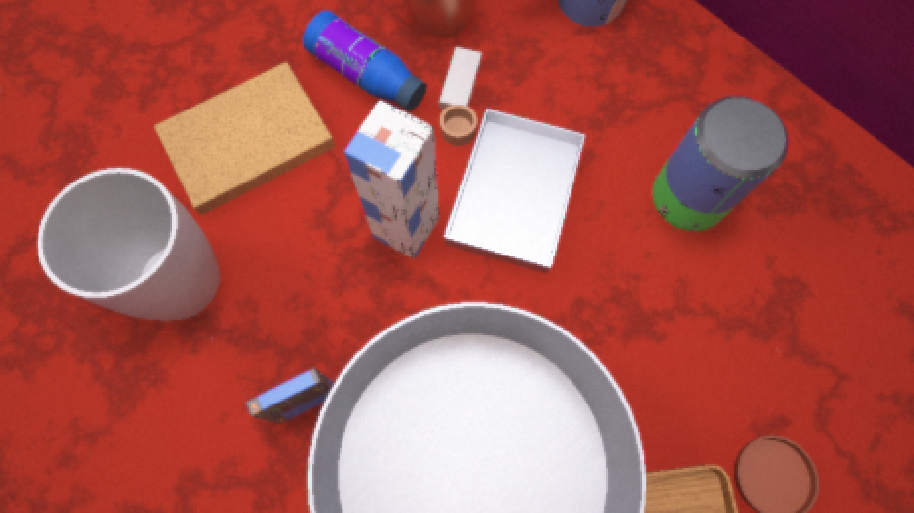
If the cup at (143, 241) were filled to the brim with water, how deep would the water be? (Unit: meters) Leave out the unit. 0.124
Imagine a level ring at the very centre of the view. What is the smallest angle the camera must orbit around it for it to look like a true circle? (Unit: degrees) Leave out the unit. 17
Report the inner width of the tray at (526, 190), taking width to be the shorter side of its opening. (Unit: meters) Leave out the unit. 0.087
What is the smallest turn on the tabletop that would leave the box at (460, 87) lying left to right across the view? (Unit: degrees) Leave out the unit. 76
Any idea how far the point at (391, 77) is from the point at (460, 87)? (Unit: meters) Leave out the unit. 0.066
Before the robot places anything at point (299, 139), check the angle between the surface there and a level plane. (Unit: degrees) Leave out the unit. 1
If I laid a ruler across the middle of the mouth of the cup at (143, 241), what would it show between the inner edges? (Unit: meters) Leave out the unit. 0.085
